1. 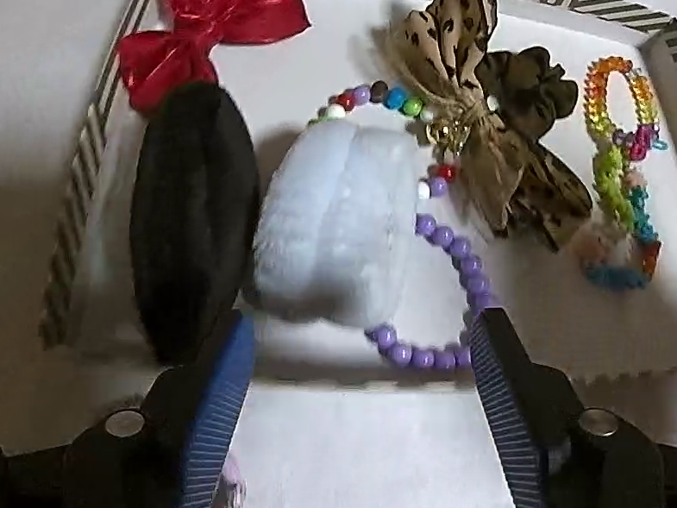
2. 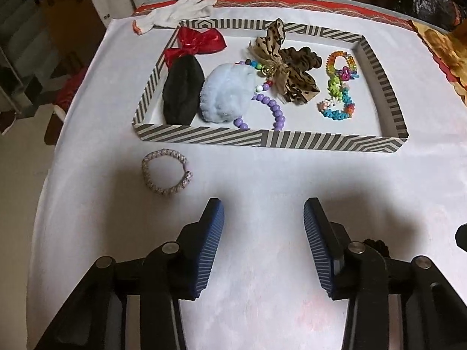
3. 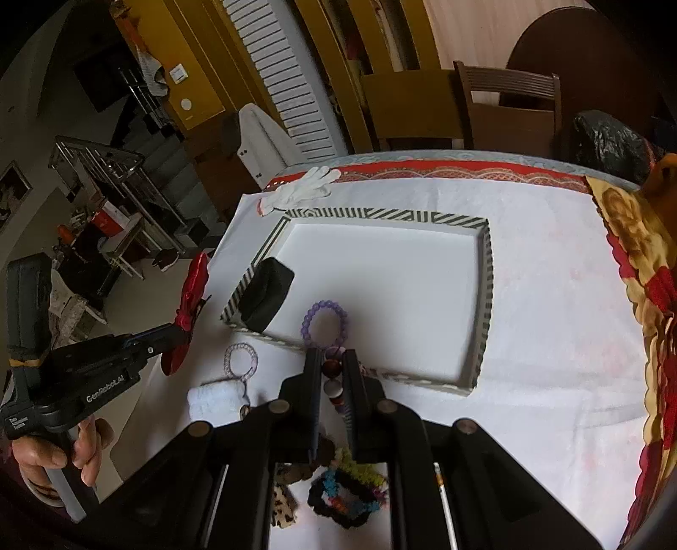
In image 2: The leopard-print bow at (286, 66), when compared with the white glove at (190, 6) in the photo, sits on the right.
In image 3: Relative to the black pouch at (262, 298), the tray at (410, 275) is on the right in the image.
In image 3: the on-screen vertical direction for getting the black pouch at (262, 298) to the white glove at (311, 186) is up
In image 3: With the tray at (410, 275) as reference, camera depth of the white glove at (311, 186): farther.
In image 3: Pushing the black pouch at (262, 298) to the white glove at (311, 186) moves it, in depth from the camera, farther
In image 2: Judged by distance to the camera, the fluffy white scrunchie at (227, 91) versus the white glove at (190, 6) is closer.
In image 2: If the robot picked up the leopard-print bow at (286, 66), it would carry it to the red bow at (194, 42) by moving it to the left in the frame.
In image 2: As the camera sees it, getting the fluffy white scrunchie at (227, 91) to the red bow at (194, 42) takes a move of 2.8 inches left, 4.1 inches up and 3.1 inches forward.
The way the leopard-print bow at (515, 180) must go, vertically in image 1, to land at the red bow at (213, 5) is up.
